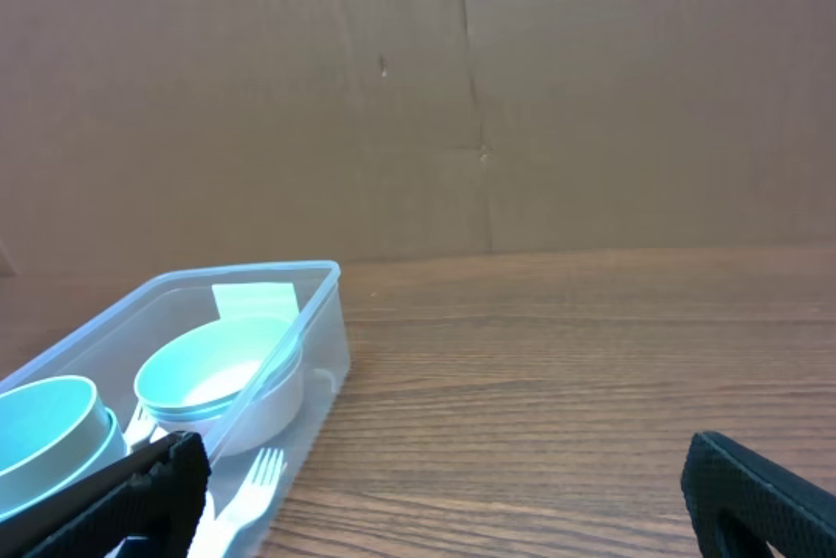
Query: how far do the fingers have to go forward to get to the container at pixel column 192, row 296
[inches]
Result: About 13.3 inches
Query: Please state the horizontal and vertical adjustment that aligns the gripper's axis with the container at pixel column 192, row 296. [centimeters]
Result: 22.8 centimeters left / 13.6 centimeters down
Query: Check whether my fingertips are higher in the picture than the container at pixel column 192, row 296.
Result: No
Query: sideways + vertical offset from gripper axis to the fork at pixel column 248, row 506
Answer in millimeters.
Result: 119 millimeters left / 187 millimeters down
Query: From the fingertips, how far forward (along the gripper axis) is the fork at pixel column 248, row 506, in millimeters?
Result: About 150 millimeters
